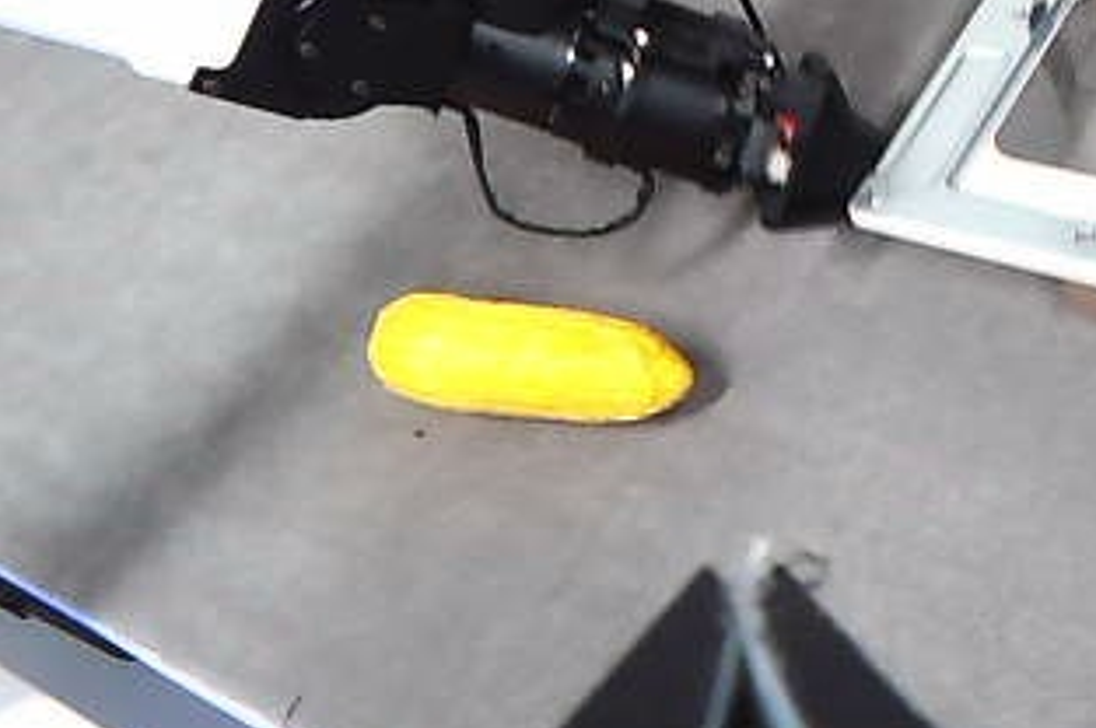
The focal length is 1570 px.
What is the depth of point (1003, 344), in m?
0.547
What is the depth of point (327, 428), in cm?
62.6
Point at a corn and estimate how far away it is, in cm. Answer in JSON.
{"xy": [453, 355], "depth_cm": 57.1}
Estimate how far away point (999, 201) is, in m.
0.527
